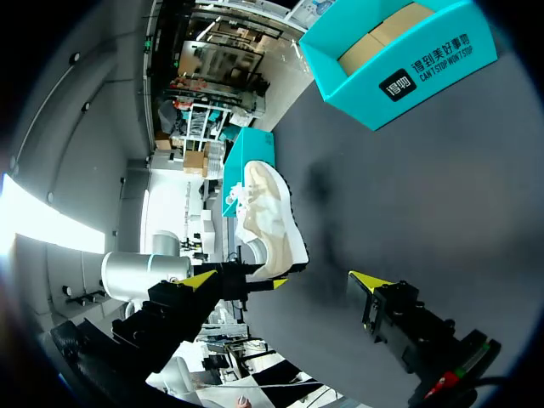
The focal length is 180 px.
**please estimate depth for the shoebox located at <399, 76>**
Around 17 cm.

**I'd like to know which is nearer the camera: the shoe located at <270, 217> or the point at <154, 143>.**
The shoe located at <270, 217>.

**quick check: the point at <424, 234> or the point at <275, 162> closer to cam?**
The point at <424, 234>.

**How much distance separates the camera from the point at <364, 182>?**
Around 34 cm.

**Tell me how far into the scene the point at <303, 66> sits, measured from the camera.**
Around 203 cm.

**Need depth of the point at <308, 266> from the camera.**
Around 48 cm.

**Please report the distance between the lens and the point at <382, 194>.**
Around 30 cm.

